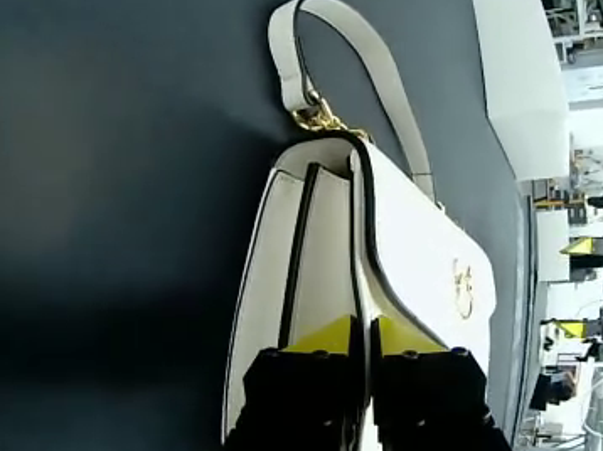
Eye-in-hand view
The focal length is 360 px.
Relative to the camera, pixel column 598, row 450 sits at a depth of 0.92 meters.
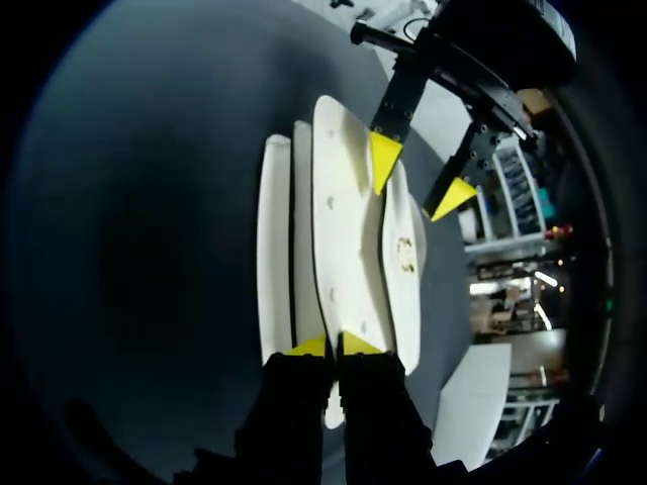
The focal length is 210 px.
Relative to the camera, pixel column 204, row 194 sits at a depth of 0.12 meters.
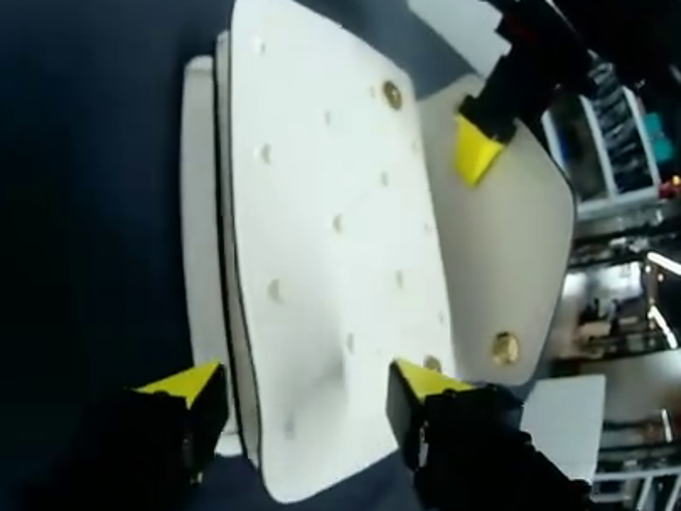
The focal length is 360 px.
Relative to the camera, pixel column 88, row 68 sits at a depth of 0.11 meters.
